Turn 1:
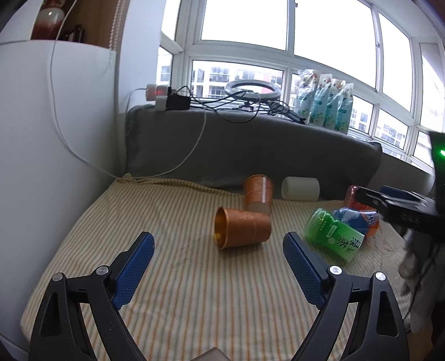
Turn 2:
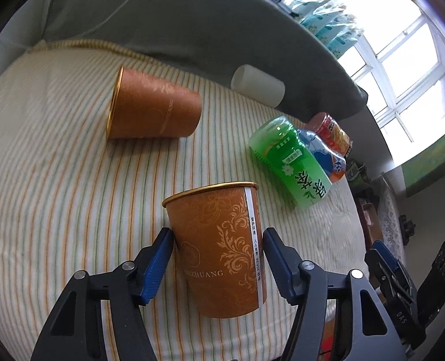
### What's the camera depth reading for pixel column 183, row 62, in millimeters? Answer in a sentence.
The camera sees pixel column 183, row 62 at a depth of 286 millimeters.

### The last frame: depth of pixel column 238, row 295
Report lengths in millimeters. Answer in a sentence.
In camera coordinates, pixel column 238, row 295 has a depth of 90 millimeters.

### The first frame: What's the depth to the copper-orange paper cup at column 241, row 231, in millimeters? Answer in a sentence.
The camera is separated from the copper-orange paper cup at column 241, row 231 by 266 millimeters.

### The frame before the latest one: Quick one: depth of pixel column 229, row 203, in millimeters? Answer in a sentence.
Relative to the camera, pixel column 229, row 203 sits at a depth of 430 millimeters.

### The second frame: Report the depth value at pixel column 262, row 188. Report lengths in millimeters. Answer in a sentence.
The distance between the camera and pixel column 262, row 188 comes out to 227 millimeters.

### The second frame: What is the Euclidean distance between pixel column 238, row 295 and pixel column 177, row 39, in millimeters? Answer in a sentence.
Measured point to point, pixel column 238, row 295 and pixel column 177, row 39 are 380 millimeters apart.

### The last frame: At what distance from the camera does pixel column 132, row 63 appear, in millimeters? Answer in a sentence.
Pixel column 132, row 63 sits 220 millimeters from the camera.

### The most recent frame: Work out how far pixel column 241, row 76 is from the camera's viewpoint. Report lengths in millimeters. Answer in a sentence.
Along the camera's viewing axis, pixel column 241, row 76 is 304 millimeters out.

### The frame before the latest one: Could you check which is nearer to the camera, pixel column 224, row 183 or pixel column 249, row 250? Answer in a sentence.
Of pixel column 224, row 183 and pixel column 249, row 250, the shallower in depth is pixel column 249, row 250.

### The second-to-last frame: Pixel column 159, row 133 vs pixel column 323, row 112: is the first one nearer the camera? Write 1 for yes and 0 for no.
1

